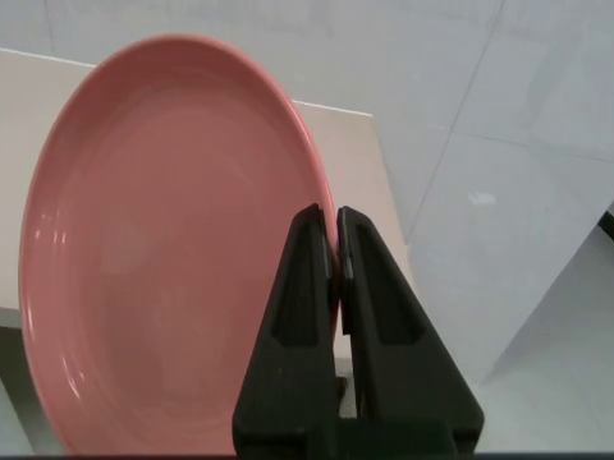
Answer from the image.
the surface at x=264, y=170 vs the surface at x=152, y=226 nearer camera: the surface at x=264, y=170
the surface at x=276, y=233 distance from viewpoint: 14.7 centimeters
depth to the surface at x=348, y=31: 74.5 centimeters
